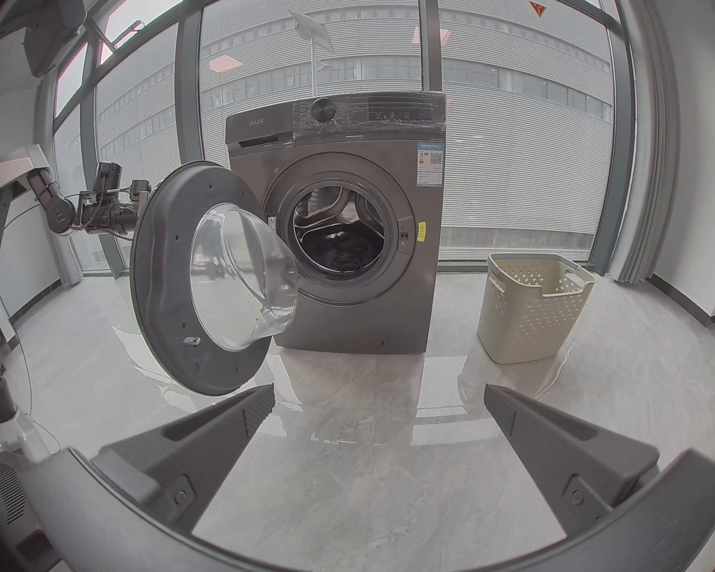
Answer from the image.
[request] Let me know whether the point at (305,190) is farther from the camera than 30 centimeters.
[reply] Yep
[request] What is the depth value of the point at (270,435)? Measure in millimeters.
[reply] 577 millimeters
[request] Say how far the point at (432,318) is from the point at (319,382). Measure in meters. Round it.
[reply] 0.58 meters
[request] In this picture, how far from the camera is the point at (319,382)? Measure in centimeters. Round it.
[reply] 75 centimeters
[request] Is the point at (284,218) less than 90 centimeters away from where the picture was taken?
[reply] Yep
